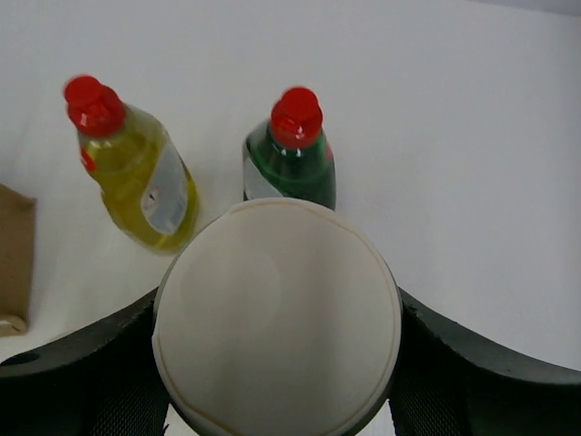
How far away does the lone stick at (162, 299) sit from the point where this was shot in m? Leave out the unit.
Not in frame
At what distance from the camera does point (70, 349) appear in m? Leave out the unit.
0.078
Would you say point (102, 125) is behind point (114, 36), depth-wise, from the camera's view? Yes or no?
No
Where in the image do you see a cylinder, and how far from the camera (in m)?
(277, 324), 0.077m
